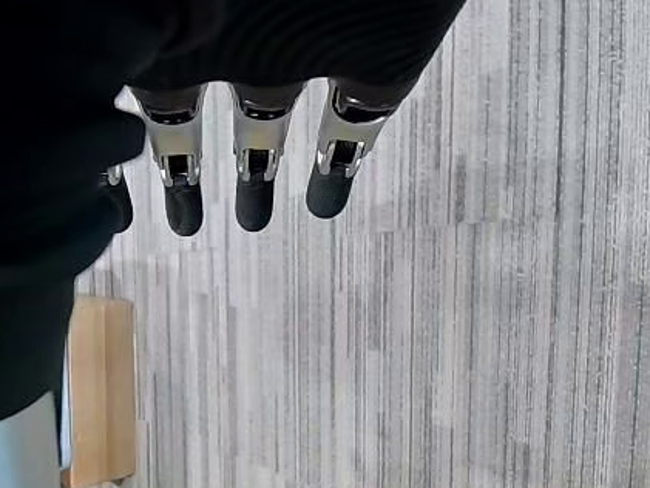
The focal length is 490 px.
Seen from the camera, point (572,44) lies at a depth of 540 mm.
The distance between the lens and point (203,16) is 59 mm.
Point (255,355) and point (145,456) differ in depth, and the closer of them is point (255,355).
